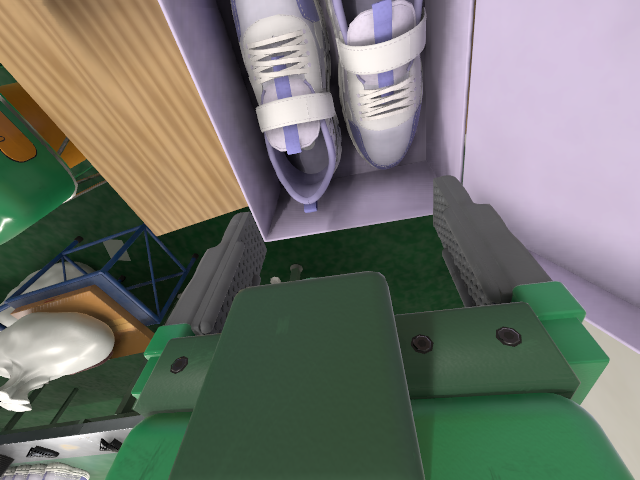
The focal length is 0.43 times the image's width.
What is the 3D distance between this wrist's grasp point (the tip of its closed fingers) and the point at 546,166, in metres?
0.137

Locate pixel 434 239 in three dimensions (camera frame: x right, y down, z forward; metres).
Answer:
(0.576, -0.003, 1.457)

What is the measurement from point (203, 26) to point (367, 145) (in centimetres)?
17.5

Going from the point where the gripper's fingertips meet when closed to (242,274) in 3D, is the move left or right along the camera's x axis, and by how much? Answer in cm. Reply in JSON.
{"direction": "left", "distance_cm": 4.8}

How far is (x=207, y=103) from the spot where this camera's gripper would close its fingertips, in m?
0.150

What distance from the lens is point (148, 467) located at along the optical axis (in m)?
0.057

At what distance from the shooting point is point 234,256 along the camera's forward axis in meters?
0.128

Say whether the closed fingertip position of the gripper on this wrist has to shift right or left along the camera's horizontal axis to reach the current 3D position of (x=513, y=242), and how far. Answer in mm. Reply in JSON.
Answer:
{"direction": "right", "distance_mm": 52}

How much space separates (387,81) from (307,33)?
0.076m

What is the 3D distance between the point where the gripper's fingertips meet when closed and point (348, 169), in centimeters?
22.7

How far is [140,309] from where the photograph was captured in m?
1.182

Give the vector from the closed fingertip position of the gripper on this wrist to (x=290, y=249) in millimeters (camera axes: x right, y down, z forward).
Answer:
(-168, 63, 1375)

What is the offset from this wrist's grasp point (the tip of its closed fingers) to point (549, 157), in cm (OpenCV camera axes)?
(12.9, -3.8, 2.1)

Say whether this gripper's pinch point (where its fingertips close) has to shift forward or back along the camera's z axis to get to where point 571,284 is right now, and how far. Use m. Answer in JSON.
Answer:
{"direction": "forward", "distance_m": 0.032}

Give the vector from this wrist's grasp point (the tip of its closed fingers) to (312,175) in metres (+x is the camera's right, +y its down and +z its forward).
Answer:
(-0.021, -0.066, 0.192)

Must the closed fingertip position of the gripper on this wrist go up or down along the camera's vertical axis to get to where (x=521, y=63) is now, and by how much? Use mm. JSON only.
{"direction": "up", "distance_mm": 91}

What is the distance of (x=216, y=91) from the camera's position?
24.2 cm

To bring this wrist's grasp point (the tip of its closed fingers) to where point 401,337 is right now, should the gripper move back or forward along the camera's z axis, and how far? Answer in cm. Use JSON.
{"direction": "back", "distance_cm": 9.0}

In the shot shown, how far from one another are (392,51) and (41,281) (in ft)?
6.693

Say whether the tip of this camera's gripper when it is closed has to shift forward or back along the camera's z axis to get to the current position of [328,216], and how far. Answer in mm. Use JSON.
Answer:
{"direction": "forward", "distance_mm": 153}
